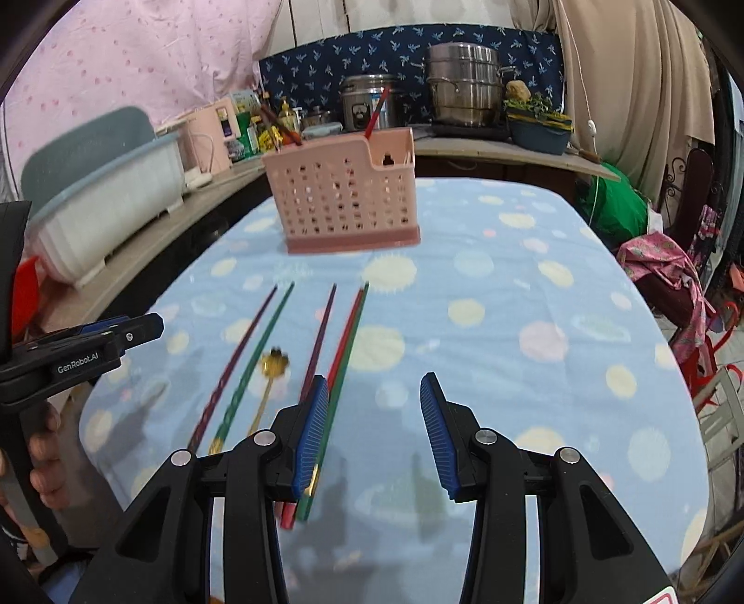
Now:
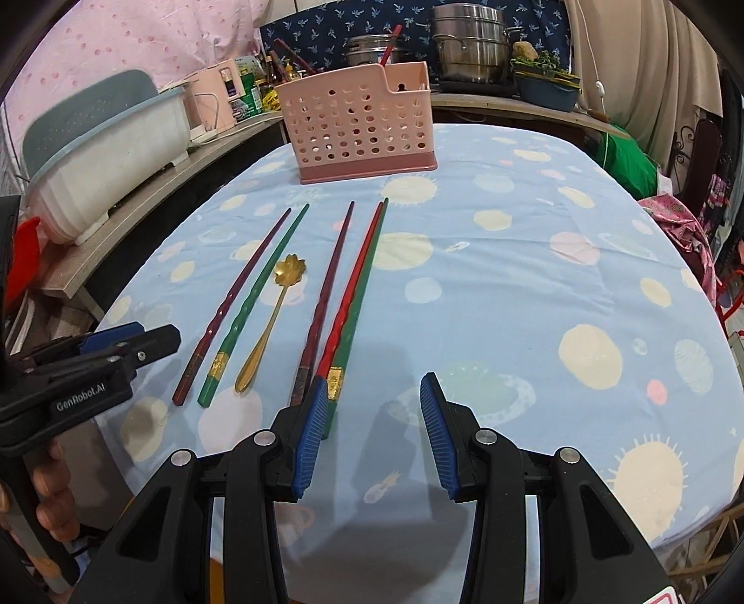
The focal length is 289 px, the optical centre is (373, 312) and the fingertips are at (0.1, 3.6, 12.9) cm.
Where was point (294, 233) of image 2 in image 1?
[279, 318]
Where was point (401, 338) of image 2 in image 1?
[369, 443]
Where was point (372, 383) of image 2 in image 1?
[344, 481]
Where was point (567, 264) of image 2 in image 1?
[532, 362]
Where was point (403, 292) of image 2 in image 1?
[374, 396]
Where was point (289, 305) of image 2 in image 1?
[274, 400]
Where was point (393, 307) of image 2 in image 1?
[364, 412]
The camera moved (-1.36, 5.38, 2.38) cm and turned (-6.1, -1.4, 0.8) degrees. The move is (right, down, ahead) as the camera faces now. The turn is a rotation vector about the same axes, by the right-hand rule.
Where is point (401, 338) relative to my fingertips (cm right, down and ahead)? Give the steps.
Match in image 1: (369, 443)
Lens distortion: too large to triangulate
Estimated depth ≈ 16.8 cm
Right of the camera = (x − centre x) × depth ÷ focal length = (401 − 373) × 16.8 ÷ 289 = 1.6 cm
Down from the camera = (y − centre y) × depth ÷ focal length = (338 − 312) × 16.8 ÷ 289 = 1.5 cm
From the fingertips = (right, down, depth) − fingertips = (1.6, 1.5, 16.8) − (0.1, 3.6, 12.9) = (1.5, -2.1, 3.9) cm
Between the fingers? no
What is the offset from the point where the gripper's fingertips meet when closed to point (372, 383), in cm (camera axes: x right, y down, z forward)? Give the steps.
Match in image 1: (344, 481)
Lens distortion: too large to triangulate
Estimated depth ≈ 15.1 cm
Right of the camera = (x − centre x) × depth ÷ focal length = (372 − 373) × 15.1 ÷ 289 = -0.1 cm
Down from the camera = (y − centre y) × depth ÷ focal length = (383 − 312) × 15.1 ÷ 289 = 3.7 cm
From the fingertips = (right, down, depth) − fingertips = (-0.1, 3.7, 15.1) − (0.1, 3.6, 12.9) = (-0.2, 0.1, 2.2) cm
Between the fingers? no
